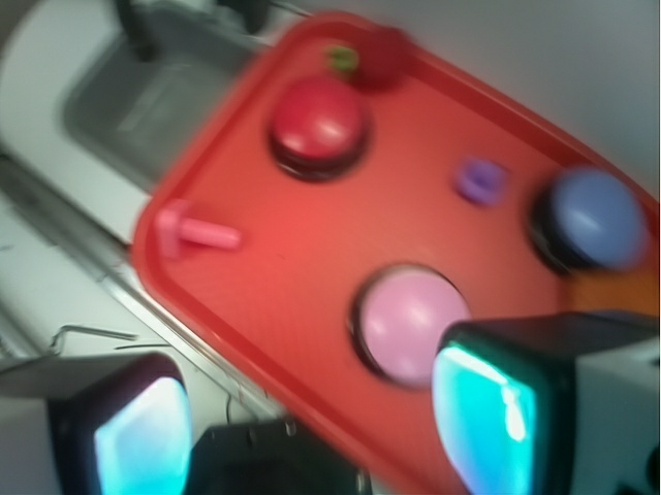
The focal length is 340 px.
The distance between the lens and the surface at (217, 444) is 8.6 in.
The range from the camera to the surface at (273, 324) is 9.8 in.
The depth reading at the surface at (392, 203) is 10.2 in.
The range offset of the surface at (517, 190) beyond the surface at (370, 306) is 1.5 in.
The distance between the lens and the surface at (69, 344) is 10.6 in.
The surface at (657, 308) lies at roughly 8.8 in from the camera.
